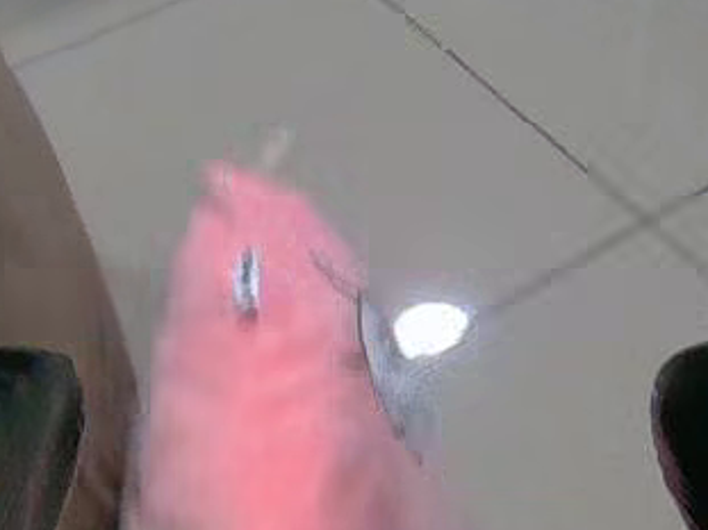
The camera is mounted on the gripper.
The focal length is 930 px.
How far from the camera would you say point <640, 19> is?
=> 101.3 centimeters.
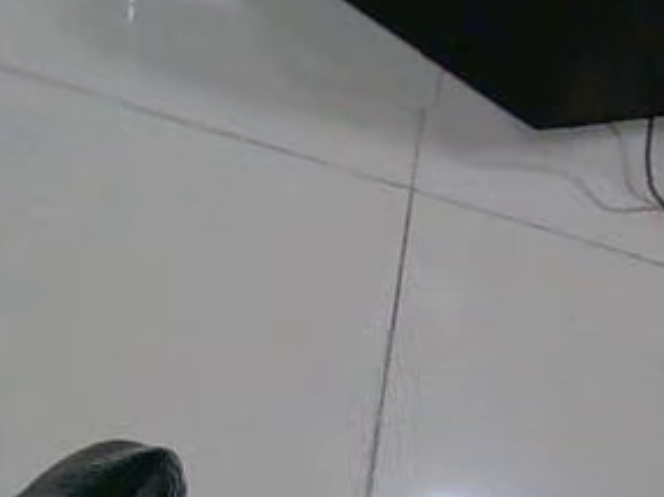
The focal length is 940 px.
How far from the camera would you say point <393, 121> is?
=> 121.9 centimeters.
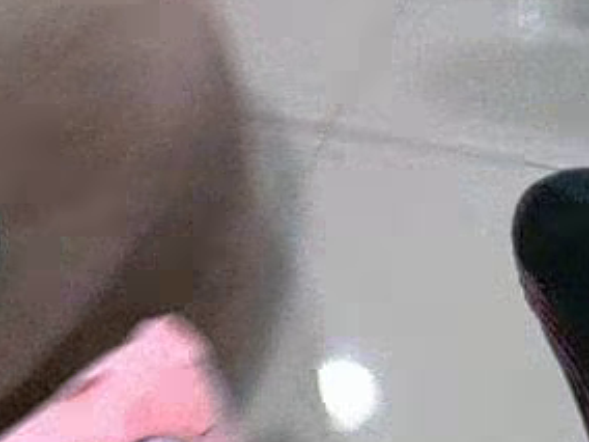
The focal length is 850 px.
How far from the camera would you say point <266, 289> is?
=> 102.1 centimeters.
